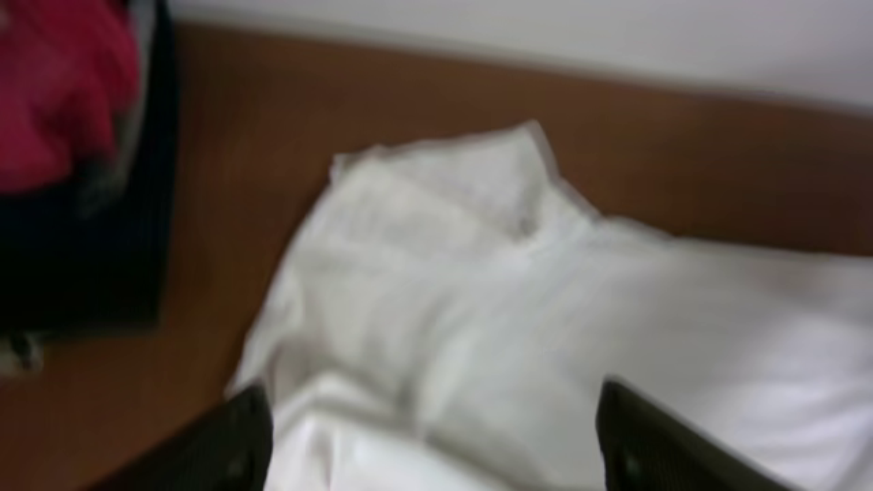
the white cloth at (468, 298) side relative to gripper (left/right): Right
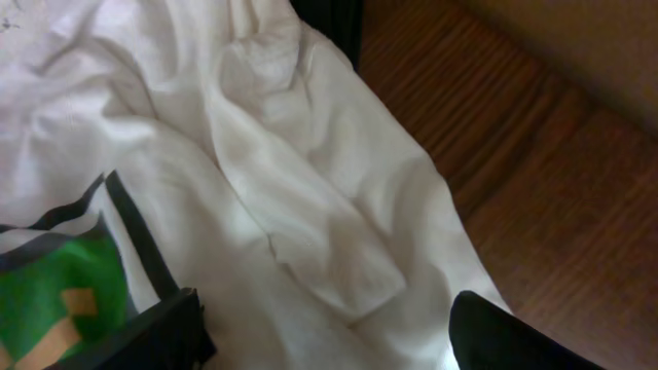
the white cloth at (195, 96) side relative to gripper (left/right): Left
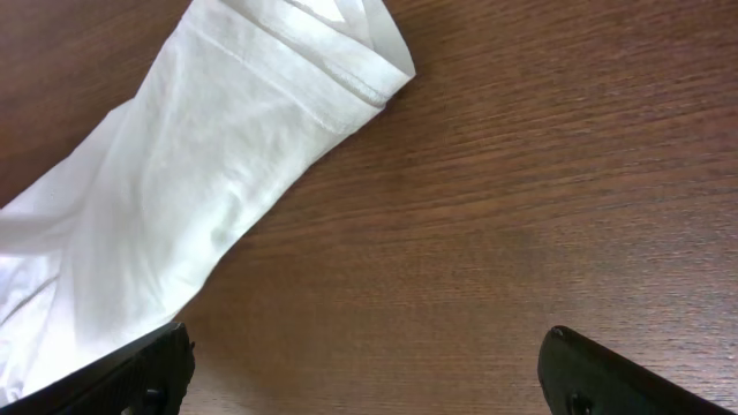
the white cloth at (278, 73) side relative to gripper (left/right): Left
